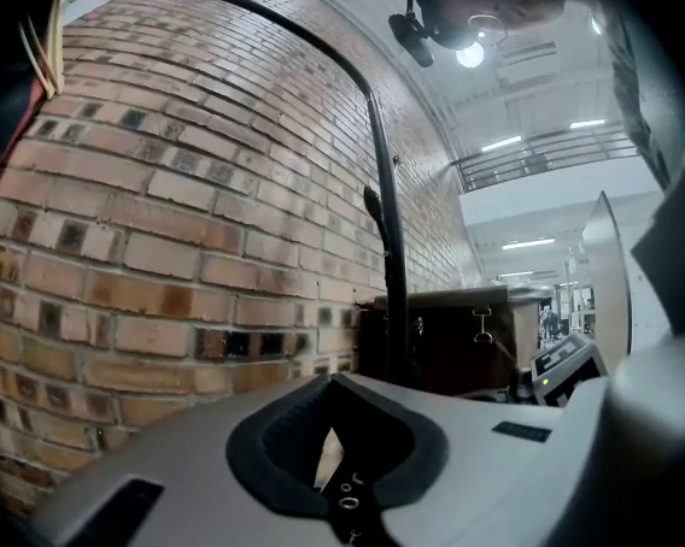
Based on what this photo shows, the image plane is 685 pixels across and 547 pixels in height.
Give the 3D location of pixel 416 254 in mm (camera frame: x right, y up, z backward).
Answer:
(372, 96, -887)

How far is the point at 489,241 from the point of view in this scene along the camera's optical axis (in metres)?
3.831

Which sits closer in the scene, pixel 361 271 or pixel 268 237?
pixel 268 237

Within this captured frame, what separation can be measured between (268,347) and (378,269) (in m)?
0.423

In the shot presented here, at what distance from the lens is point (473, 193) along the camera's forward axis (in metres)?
2.992

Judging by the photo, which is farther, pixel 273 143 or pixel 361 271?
pixel 361 271

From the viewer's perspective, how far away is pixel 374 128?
0.900 feet

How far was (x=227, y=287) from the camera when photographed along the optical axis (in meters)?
0.275

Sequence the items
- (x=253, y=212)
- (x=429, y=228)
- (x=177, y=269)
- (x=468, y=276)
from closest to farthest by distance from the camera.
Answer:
(x=177, y=269), (x=253, y=212), (x=429, y=228), (x=468, y=276)

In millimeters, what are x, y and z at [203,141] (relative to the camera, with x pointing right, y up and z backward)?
(-265, 263, -258)

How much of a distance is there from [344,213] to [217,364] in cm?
47.5

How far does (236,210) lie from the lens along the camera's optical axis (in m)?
0.302

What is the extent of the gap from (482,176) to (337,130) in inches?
169.77

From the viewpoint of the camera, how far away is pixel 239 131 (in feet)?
1.028

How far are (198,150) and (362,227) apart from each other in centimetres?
47.2

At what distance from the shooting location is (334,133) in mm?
553

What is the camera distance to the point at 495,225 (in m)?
2.862

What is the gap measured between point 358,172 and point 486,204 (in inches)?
139.07

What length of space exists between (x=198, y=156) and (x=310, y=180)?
26.6 centimetres

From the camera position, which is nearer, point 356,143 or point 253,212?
point 253,212

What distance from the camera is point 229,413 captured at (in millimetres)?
57

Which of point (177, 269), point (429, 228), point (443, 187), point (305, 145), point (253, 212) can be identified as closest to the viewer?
point (177, 269)

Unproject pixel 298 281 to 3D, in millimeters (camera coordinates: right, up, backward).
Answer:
(-93, -16, -380)
